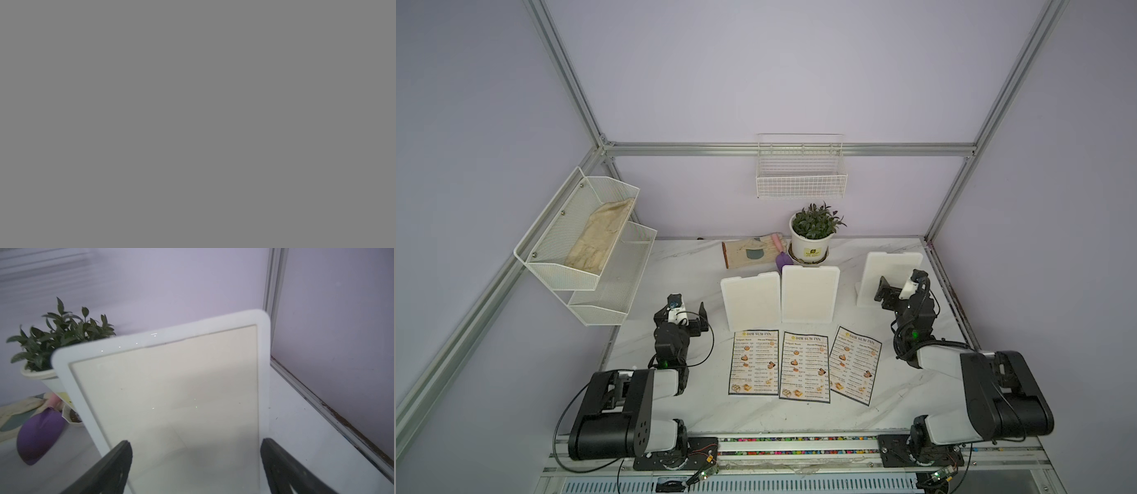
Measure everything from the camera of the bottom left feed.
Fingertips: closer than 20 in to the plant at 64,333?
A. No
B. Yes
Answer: B. Yes
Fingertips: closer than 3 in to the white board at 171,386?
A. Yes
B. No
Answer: A. Yes
